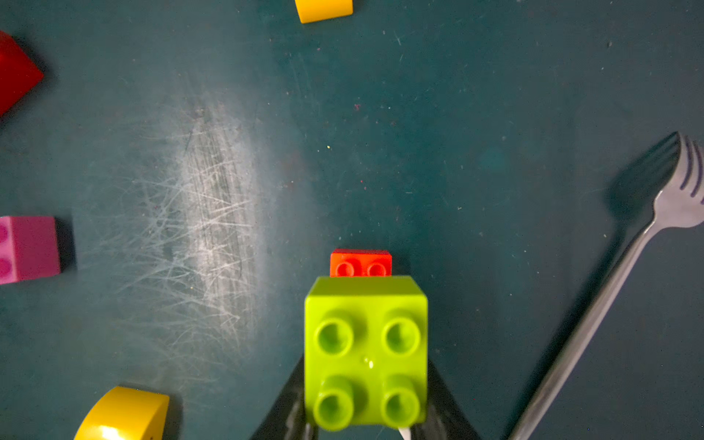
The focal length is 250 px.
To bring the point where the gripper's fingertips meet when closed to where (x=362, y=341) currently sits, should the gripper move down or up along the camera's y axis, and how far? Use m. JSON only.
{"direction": "up", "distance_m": 0.020}

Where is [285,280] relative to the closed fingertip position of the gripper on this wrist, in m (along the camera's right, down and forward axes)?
(-0.042, -0.016, 0.048)

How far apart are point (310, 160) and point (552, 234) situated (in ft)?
0.489

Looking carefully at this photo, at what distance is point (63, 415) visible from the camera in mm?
140

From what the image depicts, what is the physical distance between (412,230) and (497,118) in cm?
8.1

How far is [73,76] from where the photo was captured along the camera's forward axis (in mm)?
143

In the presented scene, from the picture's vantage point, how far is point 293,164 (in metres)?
0.145

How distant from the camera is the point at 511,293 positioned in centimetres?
14.6

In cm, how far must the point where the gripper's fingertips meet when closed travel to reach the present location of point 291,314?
6.1

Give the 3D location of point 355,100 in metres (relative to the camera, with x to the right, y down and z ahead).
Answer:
(-0.001, -0.064, 0.146)

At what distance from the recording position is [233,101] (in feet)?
0.475

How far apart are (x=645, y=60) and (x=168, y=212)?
0.981 feet

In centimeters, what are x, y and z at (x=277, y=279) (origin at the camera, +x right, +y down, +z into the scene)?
(-4.6, 3.4, 14.3)

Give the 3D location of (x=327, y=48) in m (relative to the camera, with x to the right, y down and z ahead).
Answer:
(-0.017, -0.092, 0.146)

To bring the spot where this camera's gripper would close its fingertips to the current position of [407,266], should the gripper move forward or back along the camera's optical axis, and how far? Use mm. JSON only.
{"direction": "forward", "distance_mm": 50}

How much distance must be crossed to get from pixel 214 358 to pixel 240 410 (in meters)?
0.032

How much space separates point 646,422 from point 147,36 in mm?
362

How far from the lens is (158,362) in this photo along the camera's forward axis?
0.463 ft

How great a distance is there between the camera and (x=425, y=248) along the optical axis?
0.145 m

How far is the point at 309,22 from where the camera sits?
0.480 feet

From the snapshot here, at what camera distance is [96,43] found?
5.67 inches

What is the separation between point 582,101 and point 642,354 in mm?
145
